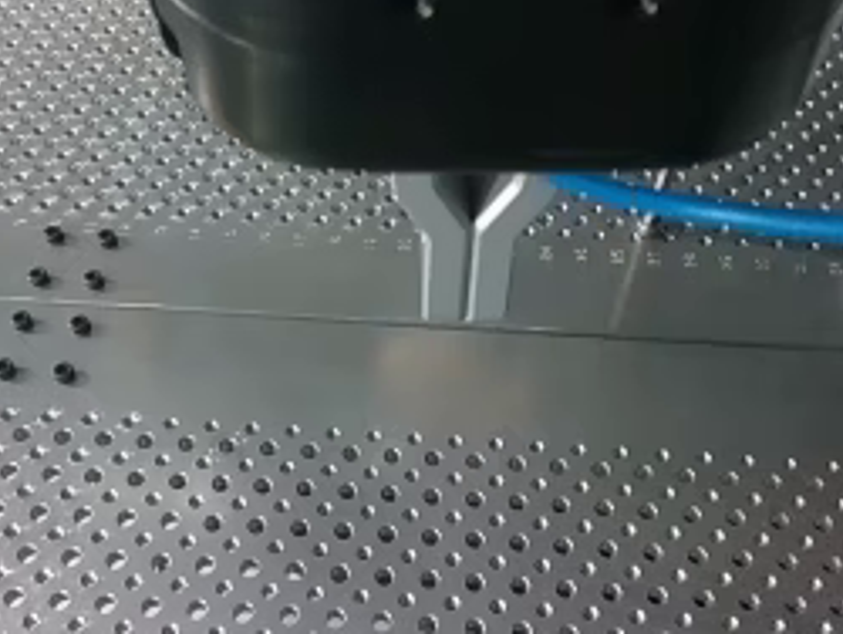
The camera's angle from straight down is 37 degrees.
